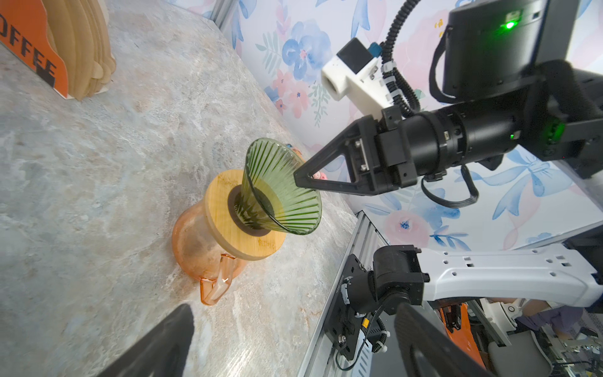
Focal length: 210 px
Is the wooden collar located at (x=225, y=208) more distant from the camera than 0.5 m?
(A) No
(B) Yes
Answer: A
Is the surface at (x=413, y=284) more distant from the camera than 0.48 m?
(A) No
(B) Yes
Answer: A
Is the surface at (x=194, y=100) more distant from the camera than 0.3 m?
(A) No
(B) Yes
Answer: B
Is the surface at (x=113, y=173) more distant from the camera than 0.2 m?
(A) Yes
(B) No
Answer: A
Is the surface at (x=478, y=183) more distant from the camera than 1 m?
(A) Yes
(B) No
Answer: B
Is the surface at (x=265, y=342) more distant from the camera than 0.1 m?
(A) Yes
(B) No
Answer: A
